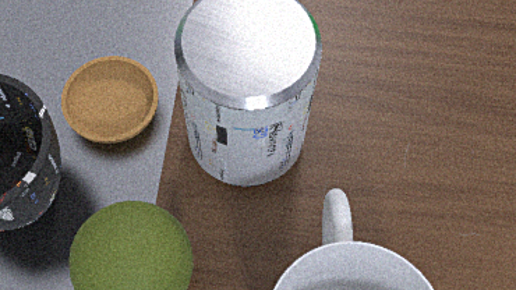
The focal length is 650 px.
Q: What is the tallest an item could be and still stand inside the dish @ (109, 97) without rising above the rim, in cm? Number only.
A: 1.1
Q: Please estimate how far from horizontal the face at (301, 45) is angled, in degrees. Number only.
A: 0
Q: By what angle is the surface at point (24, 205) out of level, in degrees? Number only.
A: 84
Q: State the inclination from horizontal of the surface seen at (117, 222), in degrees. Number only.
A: 24
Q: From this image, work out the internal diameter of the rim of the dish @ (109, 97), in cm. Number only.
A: 5.6
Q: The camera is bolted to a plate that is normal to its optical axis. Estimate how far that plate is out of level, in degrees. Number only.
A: 25
